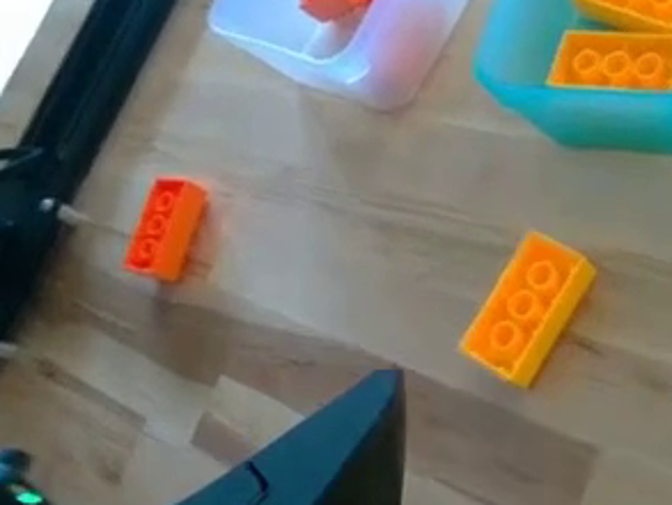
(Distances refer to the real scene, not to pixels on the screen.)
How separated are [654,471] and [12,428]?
1.451ft

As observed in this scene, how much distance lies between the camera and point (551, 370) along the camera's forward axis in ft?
1.087

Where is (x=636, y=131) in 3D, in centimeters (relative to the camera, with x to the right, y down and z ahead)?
(13.4, -5.4, 31.7)

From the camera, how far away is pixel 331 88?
44.9cm

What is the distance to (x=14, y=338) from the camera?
596 millimetres

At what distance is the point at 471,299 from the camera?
0.372 m

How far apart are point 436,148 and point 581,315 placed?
0.138 metres

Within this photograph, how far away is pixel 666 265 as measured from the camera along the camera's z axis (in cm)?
31.6

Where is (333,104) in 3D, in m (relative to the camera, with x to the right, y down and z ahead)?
(0.001, -0.094, 0.487)

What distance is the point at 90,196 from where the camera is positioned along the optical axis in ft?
1.990

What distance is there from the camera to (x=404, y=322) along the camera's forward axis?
0.392m

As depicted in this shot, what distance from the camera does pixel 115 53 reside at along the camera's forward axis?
0.627m

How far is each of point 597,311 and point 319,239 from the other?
7.08 inches

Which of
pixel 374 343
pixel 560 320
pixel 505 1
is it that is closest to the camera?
pixel 560 320

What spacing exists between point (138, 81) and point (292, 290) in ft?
0.887

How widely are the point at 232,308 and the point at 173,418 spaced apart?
0.074 m

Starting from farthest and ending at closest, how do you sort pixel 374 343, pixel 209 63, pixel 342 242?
pixel 209 63 → pixel 342 242 → pixel 374 343

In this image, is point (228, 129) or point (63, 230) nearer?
point (228, 129)

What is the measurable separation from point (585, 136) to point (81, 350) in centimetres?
37.1

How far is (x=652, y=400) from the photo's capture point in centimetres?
29.9

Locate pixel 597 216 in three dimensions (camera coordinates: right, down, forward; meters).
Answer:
(0.126, -0.017, 0.345)

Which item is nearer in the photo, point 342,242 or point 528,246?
point 528,246
